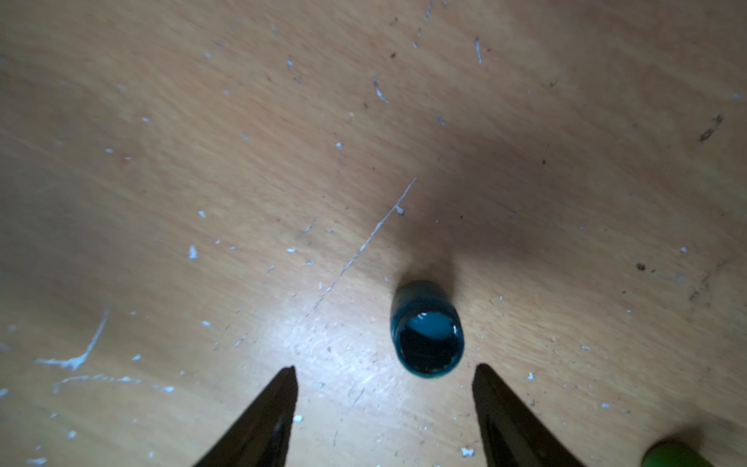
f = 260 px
(1) Hey, how wide's the small dark cylindrical paint jar located at (426, 326)? A rough figure will do. Don't use digits.
Solution: Twenty-nine millimetres.
(2) What distance separates the small dark cylindrical paint jar located at (426, 326) from the camera? A rough figure will do. Don't use digits.
Solution: One hundred fourteen millimetres.
